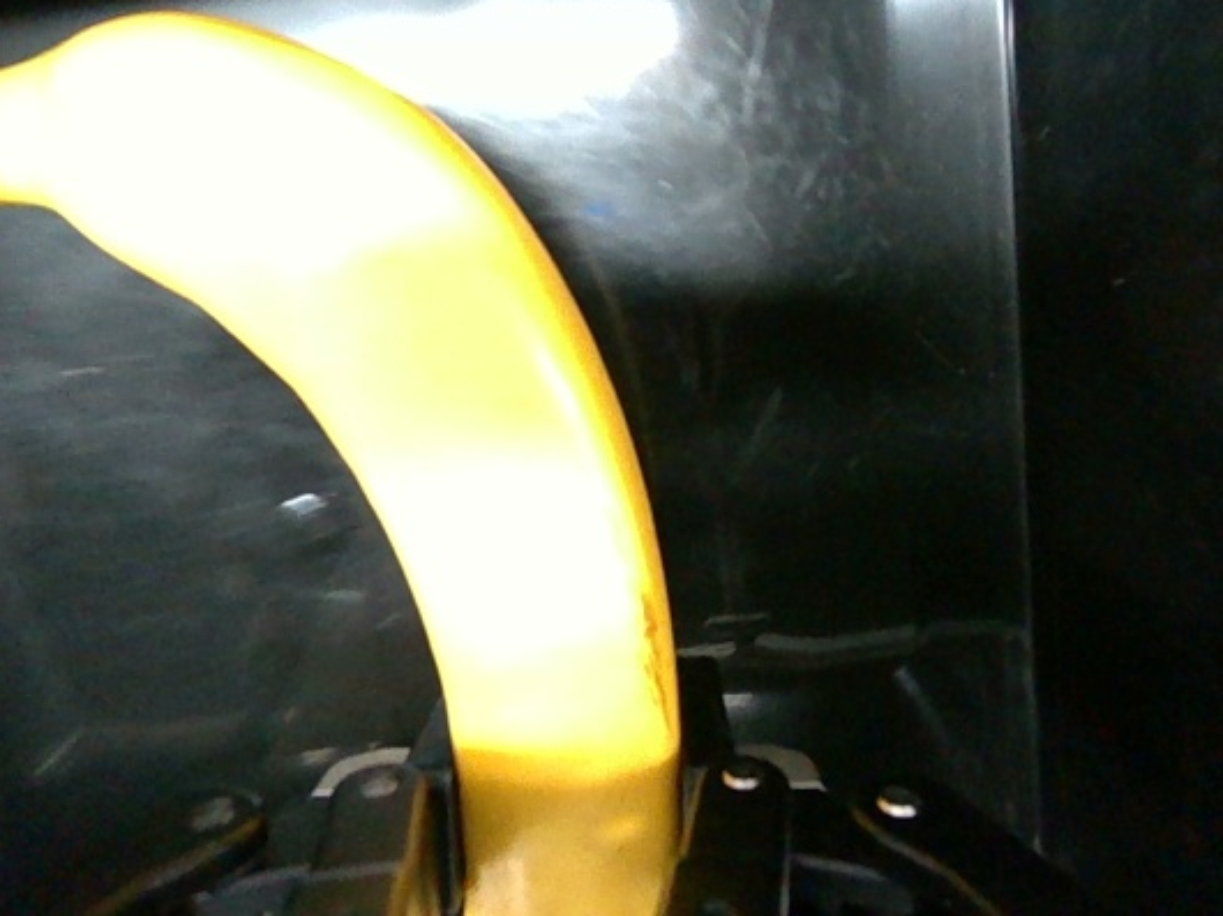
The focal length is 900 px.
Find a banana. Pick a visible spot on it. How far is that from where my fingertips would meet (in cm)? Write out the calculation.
Where the fingertips would meet: pixel (585, 710), depth ≈ 16.4 cm
Banana: pixel (476, 434), depth ≈ 10.5 cm
Ahead = object depth - fingertip depth = 10.5 - 16.4 = -5.9 cm
Right of the fingertips ≈ -0.9 cm
Down from the fingertips ≈ -5.5 cm
Straight-line distance = √(ahead² + right² + down²) = √((-5.9)² + (-0.9)² + (-5.5)²) = 8.1 cm
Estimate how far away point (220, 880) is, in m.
0.10
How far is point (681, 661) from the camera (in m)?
0.16
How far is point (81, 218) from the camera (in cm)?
10.7
